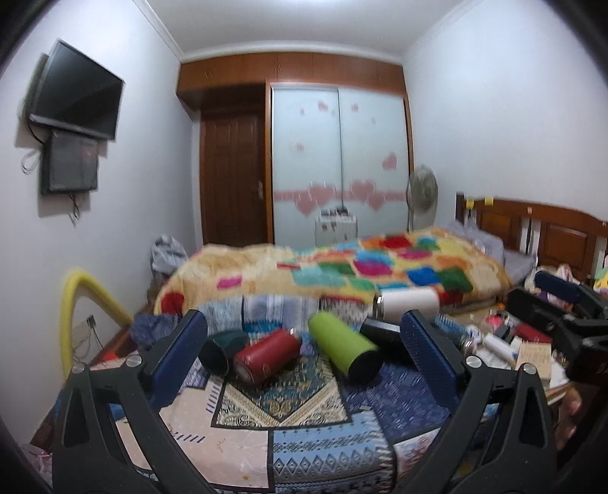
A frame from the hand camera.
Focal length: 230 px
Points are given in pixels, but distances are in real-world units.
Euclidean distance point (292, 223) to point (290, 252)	3.5 ft
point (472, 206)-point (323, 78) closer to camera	point (472, 206)
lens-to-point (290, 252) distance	4.1 ft
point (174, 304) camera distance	2.3 ft
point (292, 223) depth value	7.6 ft
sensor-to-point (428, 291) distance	1.5 ft
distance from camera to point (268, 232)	7.5 ft
